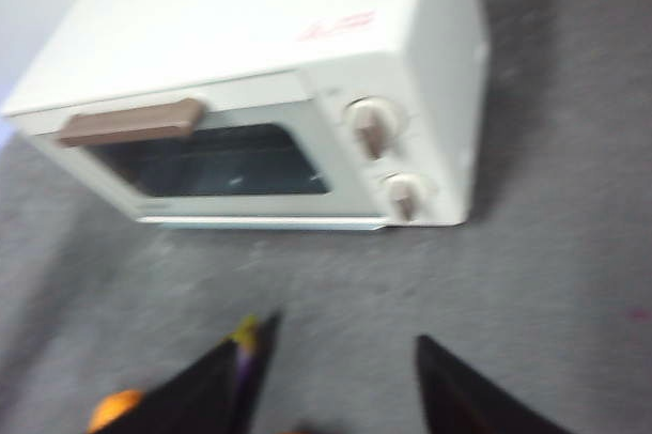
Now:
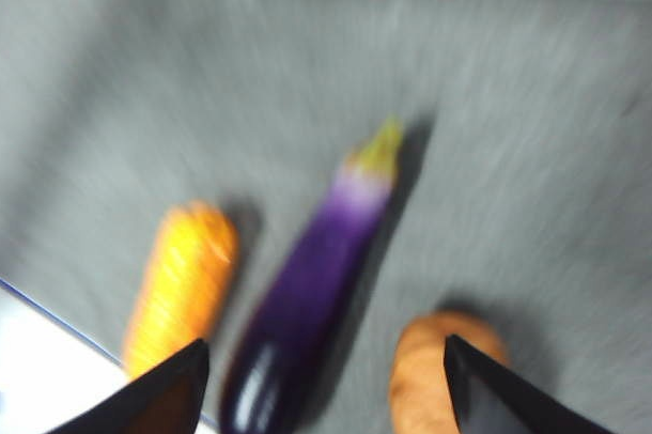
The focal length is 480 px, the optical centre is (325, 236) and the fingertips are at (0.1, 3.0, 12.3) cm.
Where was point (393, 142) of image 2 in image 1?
[252, 324]
